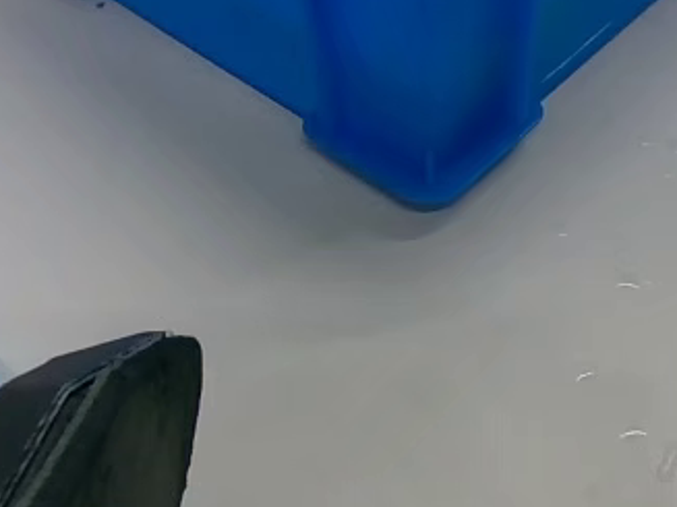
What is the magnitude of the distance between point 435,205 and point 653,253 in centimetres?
5.5

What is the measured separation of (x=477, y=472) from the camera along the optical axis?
0.511 feet

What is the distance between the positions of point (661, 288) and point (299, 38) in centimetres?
10.7

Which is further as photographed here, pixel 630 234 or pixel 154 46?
pixel 154 46

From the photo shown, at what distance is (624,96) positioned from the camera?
0.226 meters

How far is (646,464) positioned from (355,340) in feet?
0.226

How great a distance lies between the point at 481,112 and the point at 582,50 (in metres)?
0.053

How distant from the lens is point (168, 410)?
0.090 meters

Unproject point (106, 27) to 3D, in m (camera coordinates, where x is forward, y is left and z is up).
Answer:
(0.279, 0.074, 0.072)

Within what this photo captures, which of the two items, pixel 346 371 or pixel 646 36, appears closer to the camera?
pixel 346 371

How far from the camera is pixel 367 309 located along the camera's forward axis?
19.0 centimetres

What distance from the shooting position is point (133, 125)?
24.6 centimetres

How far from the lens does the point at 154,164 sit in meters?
0.234

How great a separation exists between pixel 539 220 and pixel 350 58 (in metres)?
0.060

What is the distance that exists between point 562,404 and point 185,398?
0.311 ft

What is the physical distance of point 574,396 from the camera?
16.5 cm

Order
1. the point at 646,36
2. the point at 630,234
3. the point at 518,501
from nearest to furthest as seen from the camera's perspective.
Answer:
the point at 518,501
the point at 630,234
the point at 646,36

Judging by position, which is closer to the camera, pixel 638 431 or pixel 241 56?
pixel 638 431

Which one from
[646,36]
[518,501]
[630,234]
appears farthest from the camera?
[646,36]

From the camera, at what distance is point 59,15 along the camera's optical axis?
28.8 cm

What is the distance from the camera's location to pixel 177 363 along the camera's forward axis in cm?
9.3

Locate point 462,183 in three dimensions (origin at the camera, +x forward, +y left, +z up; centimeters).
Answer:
(19.9, -3.0, 1.7)

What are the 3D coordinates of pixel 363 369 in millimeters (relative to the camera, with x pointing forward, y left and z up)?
(178, -5, -26)
